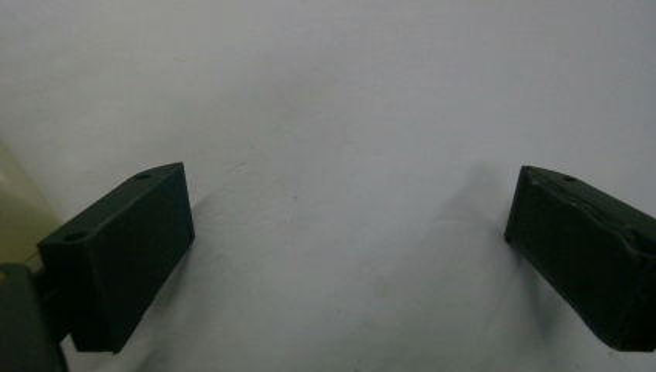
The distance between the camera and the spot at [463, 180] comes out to 0.107 meters.
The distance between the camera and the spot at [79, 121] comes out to 0.113 meters.
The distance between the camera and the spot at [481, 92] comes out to 0.122 meters.
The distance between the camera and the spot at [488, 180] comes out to 0.107 meters.
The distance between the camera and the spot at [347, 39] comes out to 0.131 meters.
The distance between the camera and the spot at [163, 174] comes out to 0.079 meters.
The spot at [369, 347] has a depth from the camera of 0.086 meters.
